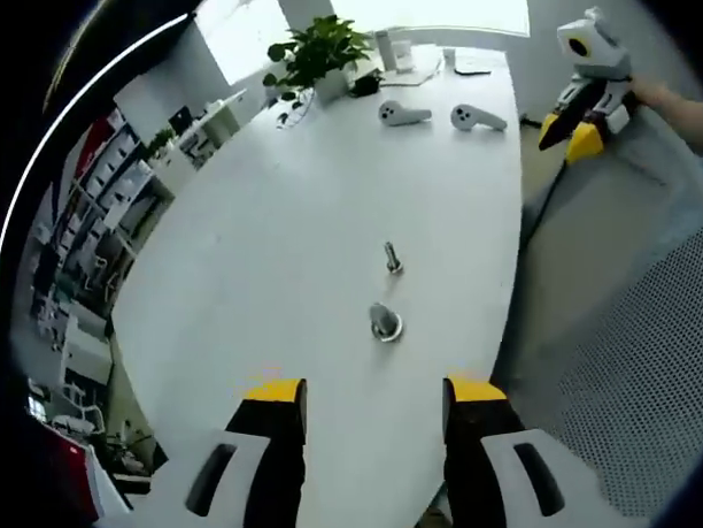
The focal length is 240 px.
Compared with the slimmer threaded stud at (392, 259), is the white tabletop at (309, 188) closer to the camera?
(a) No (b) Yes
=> a
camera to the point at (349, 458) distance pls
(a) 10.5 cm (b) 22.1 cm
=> b
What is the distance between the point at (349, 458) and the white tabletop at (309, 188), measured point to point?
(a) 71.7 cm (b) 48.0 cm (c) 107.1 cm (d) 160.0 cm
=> b
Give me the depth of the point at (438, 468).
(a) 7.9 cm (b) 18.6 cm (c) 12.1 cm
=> b
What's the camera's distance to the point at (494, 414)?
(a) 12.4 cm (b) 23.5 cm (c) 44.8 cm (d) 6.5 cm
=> d
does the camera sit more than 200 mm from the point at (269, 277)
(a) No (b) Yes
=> b
